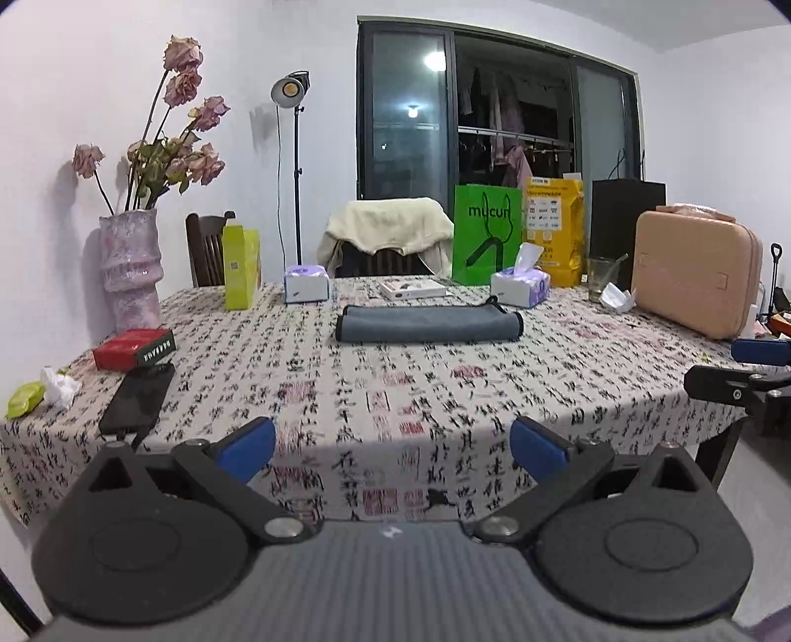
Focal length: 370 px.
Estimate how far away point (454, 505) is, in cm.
35.6
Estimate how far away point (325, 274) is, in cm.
79.5
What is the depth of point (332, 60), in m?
1.876
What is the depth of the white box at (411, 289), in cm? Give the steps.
Physical span ≈ 15.3 cm
Opposite edges: (379, 289), (446, 289)
Span in pixels = 446 - 379 = 67 px
Distance from the camera = focal length * physical span / span in pixels = 370 * 15.3 / 67 = 84.5 cm
